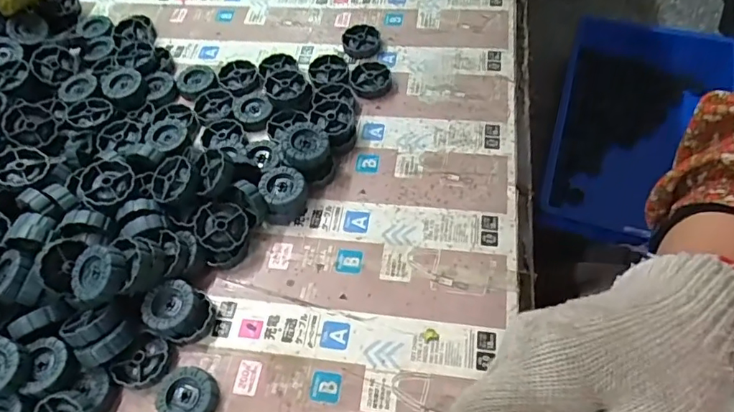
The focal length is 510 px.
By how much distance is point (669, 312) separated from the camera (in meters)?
0.226

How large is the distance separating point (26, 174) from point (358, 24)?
34.0 centimetres

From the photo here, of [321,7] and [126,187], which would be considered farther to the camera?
[321,7]

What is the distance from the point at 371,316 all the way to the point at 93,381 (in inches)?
7.76

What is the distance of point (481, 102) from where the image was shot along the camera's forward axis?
1.532 ft

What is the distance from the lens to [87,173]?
15.71 inches

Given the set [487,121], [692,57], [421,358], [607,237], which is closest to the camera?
[421,358]

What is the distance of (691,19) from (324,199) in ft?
4.470

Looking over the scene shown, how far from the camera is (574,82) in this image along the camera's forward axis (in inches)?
44.74

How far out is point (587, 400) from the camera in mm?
214

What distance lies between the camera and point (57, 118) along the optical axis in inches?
18.55

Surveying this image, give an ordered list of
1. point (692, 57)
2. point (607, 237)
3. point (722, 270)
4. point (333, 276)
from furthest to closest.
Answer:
1. point (692, 57)
2. point (607, 237)
3. point (333, 276)
4. point (722, 270)

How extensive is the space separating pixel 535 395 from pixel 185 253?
26.8 centimetres

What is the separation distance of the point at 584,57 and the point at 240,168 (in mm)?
910

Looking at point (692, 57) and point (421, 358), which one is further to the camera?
point (692, 57)

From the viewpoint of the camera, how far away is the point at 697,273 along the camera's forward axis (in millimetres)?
240

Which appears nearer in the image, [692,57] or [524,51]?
[524,51]

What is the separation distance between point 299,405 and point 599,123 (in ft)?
3.751

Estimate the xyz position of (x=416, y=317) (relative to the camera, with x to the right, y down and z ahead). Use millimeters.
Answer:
(36, 81, 371)

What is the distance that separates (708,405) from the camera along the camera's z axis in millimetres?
207

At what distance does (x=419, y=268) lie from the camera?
39.2 centimetres

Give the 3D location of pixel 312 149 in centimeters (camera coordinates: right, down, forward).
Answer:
(-4.6, -4.7, 42.5)

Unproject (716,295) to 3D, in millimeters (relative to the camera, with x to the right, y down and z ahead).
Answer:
(158, 40, 232)
